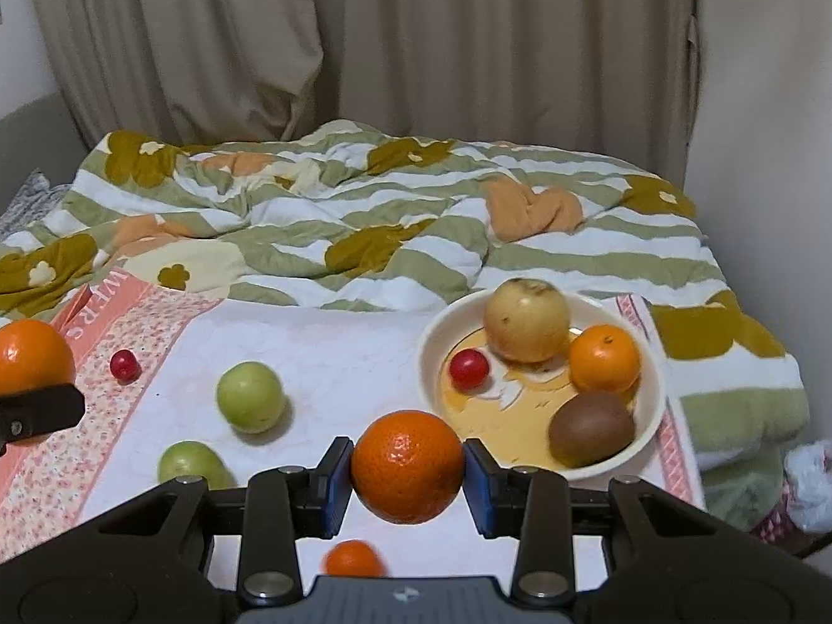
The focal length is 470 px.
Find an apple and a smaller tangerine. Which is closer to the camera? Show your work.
Apple: at (527, 321), depth: about 35.6 cm
Smaller tangerine: at (406, 474), depth: about 12.2 cm
Depths: 12.2 < 35.6
Answer: smaller tangerine
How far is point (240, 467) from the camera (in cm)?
33.4
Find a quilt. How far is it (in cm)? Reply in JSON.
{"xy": [398, 216], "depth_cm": 94.4}
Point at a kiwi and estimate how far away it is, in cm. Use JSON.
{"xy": [590, 427], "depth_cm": 29.7}
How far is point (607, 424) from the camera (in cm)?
29.4
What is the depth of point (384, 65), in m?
1.251
